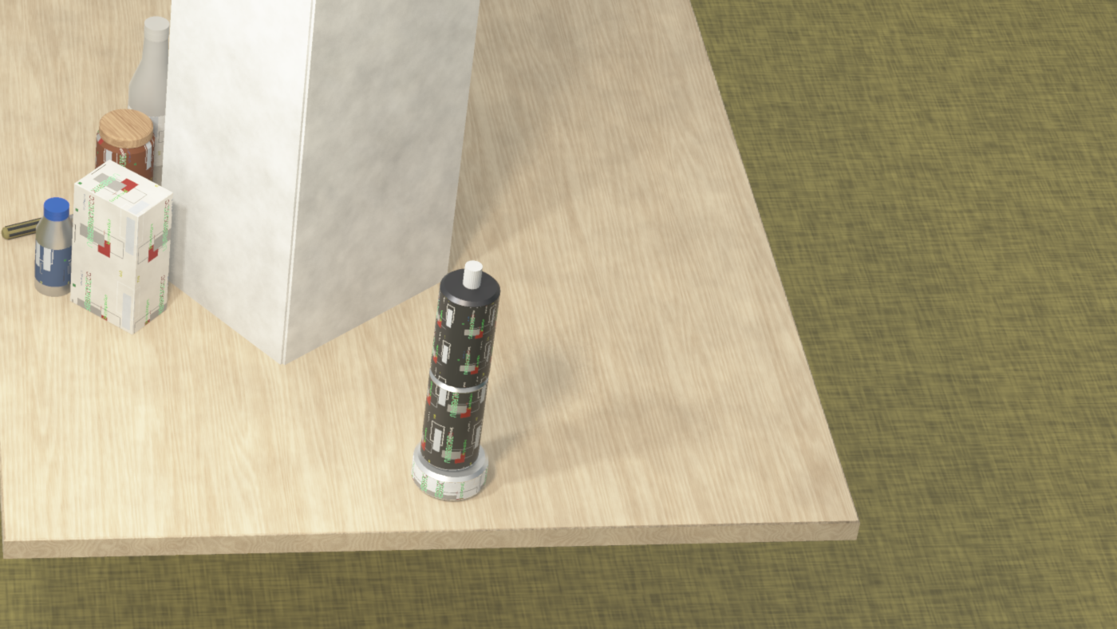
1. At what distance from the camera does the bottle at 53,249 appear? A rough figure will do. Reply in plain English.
Looking through the camera, the bottle at 53,249 is about 4.1m away.
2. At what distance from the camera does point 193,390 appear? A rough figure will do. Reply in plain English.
Looking through the camera, point 193,390 is about 4.0m away.
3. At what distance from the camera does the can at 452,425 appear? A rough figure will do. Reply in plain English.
Looking through the camera, the can at 452,425 is about 3.9m away.
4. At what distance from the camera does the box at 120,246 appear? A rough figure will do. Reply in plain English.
Looking through the camera, the box at 120,246 is about 4.0m away.
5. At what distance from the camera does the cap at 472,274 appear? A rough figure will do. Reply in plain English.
Looking through the camera, the cap at 472,274 is about 3.8m away.
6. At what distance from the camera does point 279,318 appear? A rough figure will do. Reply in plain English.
Looking through the camera, point 279,318 is about 4.1m away.
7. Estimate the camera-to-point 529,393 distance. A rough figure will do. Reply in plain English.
From where the picture was taken, point 529,393 is about 4.1m away.
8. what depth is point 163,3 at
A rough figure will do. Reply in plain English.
Relative to the camera, point 163,3 sits at a depth of 4.6m.
